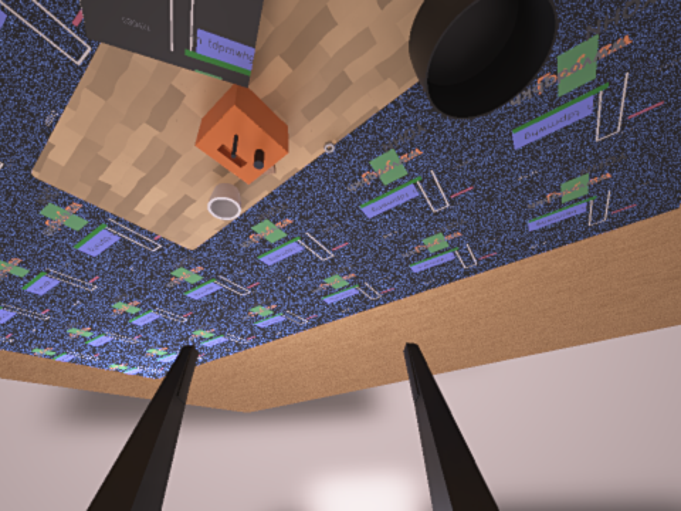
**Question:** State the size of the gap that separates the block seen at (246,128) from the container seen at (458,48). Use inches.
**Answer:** 6.1

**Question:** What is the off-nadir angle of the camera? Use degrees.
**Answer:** 55

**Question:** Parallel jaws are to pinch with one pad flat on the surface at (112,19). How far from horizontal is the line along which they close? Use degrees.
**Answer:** 90

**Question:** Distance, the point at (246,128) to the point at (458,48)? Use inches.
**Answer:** 9.5

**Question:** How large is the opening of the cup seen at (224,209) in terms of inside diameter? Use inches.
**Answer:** 1.6

